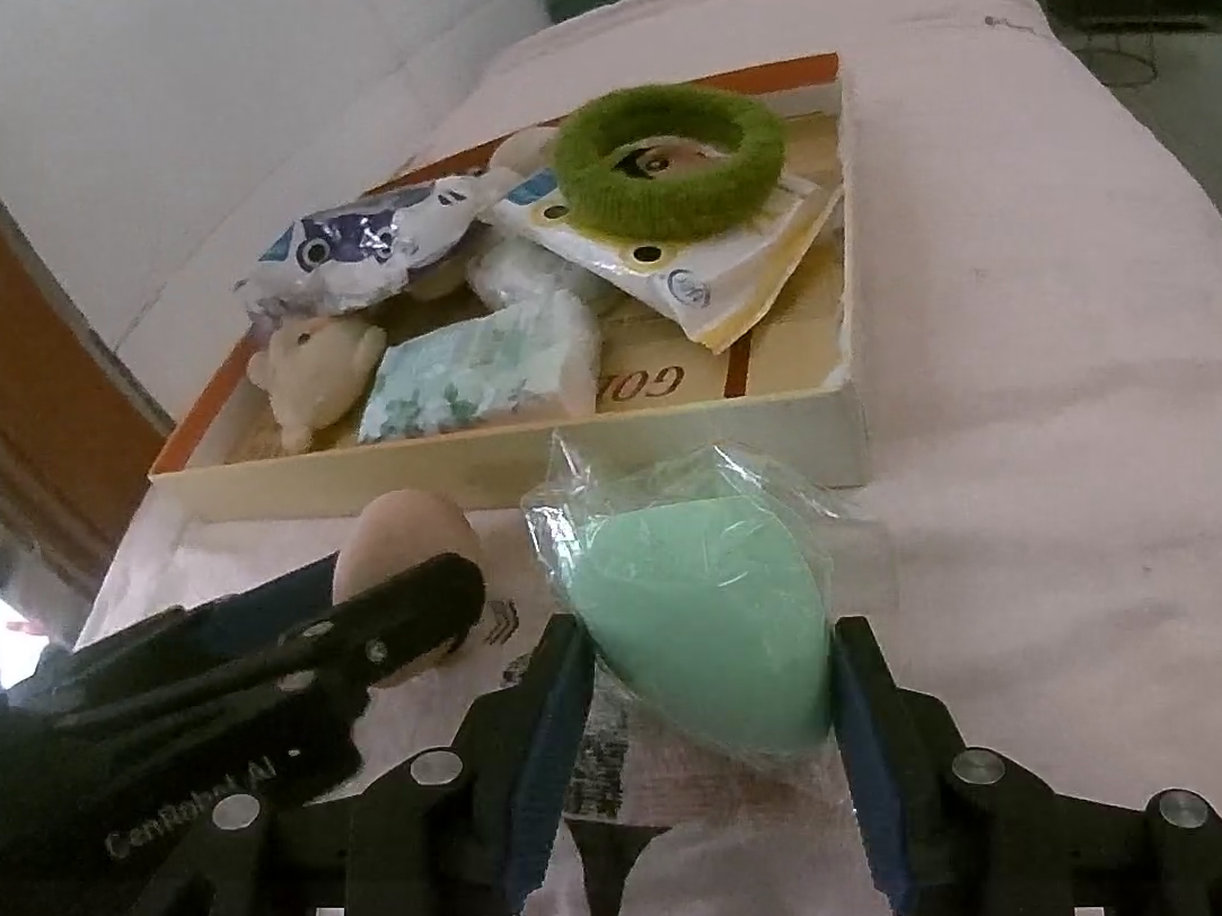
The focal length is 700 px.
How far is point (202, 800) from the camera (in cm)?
7.7
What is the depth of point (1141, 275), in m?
0.186
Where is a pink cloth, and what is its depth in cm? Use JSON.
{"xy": [1143, 595], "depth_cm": 12.7}
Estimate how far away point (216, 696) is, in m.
0.098
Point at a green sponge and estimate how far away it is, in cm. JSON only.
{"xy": [699, 599], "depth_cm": 10.6}
